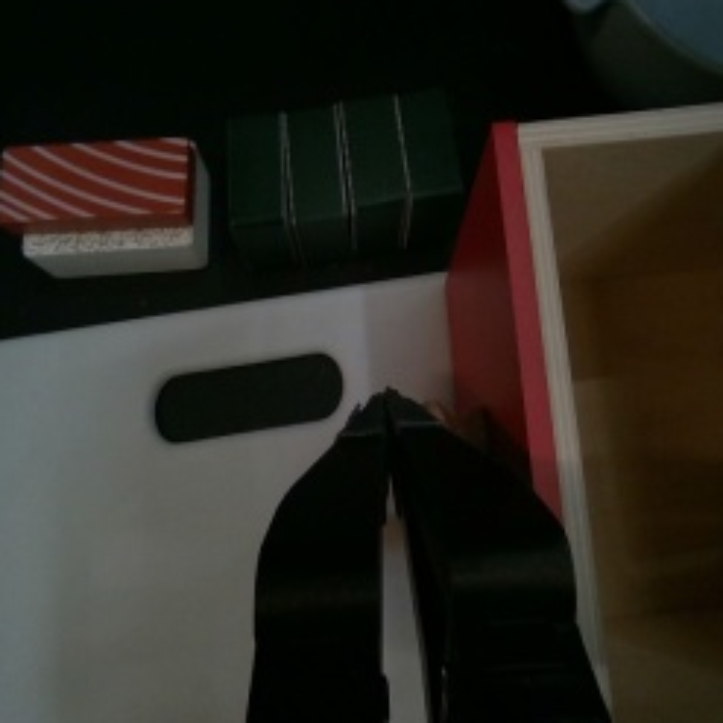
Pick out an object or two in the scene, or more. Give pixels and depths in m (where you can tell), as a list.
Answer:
- red-striped toy (103, 191)
- white cutting board (109, 548): 0.188 m
- dark green sushi roll (343, 153): 0.171 m

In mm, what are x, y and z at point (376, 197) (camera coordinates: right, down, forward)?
(5, -45, 169)

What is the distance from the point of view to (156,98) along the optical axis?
0.710ft

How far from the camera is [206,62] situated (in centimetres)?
22.0

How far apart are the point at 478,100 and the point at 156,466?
0.195 meters

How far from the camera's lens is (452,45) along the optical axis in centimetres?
22.6

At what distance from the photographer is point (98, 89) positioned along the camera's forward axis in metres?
0.216

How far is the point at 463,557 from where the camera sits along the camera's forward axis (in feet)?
0.235

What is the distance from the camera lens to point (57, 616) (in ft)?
0.604

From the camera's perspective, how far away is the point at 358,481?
0.092 meters

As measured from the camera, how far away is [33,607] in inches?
7.26

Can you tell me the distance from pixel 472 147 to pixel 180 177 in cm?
13.2

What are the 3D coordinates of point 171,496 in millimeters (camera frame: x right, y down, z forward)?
(-80, 42, 192)

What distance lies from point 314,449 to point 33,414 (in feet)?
0.397

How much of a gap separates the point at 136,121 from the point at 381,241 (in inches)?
4.91
